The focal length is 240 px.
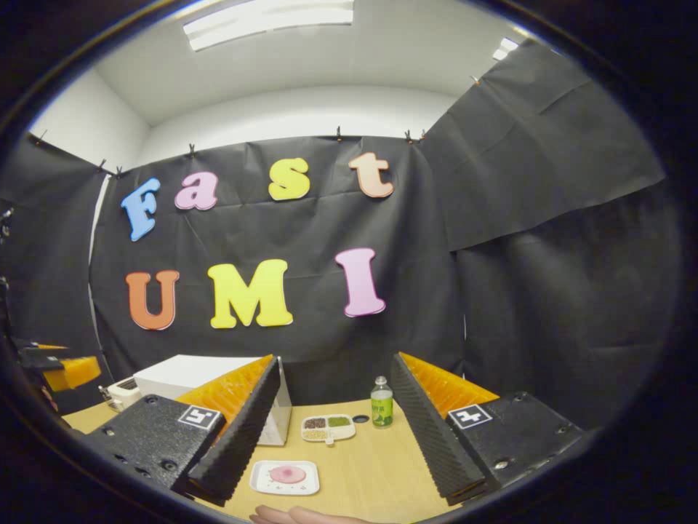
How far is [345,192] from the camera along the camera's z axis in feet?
3.267

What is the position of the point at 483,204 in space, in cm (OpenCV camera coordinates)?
(51.9, -24.9, 75.5)

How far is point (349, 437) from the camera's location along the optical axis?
1.578 ft

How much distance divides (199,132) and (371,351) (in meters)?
2.010

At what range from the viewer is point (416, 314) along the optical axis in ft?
3.023

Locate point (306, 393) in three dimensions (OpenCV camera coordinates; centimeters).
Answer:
(-15.9, 60.0, 78.6)

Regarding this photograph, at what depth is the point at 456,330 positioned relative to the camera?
35.67 inches

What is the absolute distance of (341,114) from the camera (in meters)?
1.388

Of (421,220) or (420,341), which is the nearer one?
(420,341)

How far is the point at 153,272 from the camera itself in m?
0.764

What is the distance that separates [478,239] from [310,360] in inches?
33.14

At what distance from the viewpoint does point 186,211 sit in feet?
2.856

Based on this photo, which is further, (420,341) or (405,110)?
(405,110)

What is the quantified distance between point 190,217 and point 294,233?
0.511m

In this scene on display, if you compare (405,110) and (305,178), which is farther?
(405,110)

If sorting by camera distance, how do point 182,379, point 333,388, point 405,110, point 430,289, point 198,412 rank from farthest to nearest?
point 405,110 > point 430,289 > point 333,388 > point 182,379 > point 198,412

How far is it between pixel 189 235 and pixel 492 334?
1.354m

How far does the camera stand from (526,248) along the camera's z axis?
58.9 centimetres

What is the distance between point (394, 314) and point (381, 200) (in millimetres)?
563

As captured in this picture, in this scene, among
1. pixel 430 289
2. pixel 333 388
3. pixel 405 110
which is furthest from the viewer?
pixel 405 110

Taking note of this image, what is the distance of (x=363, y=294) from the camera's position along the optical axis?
0.912 metres

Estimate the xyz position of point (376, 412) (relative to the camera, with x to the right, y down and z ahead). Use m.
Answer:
(0.092, 0.479, 0.527)

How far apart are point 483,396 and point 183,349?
1.085 metres
